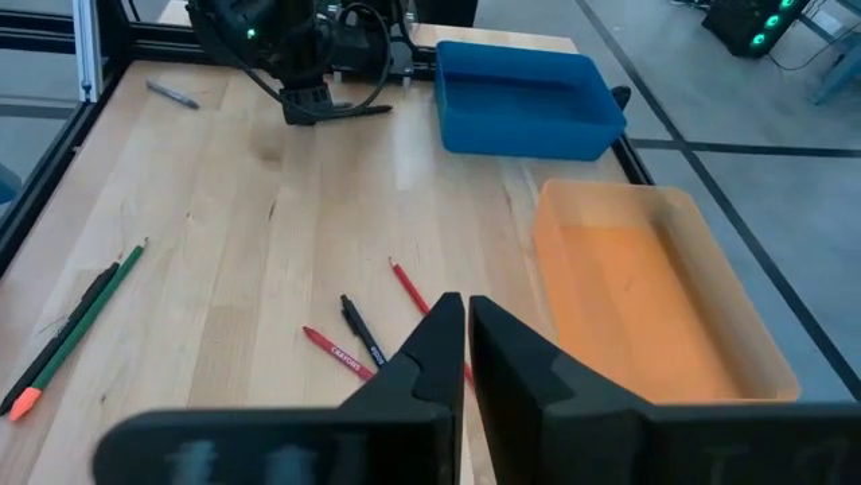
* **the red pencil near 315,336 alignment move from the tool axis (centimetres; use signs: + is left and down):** 12, 17
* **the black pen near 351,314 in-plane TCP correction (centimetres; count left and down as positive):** 9, 16
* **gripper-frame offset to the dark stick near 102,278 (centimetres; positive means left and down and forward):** 32, 12, 27
